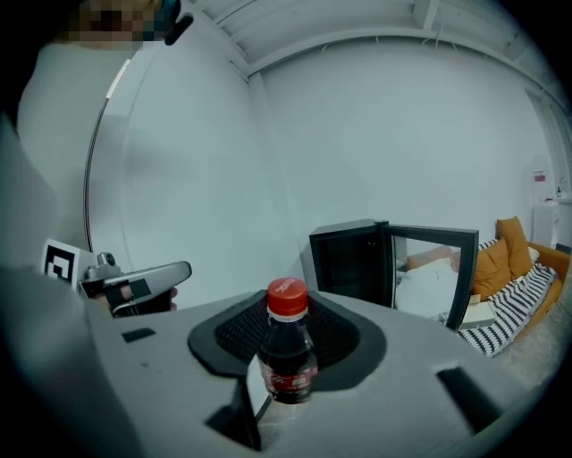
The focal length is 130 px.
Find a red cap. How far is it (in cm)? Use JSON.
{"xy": [287, 293], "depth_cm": 9.3}
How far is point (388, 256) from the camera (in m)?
0.509
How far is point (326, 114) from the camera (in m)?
0.870
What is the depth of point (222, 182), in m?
0.639
